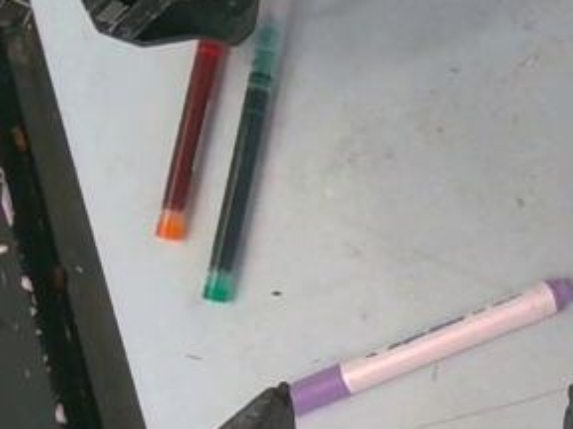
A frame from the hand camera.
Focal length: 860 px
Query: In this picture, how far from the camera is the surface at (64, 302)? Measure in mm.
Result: Roughly 362 millimeters
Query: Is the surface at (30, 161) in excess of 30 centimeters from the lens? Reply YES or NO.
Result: YES
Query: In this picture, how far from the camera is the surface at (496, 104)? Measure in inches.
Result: Roughly 14 inches
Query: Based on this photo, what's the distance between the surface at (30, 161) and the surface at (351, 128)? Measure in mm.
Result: Roughly 132 millimeters
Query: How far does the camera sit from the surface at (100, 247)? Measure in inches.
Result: Roughly 14 inches
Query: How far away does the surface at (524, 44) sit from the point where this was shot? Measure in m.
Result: Roughly 0.35 meters
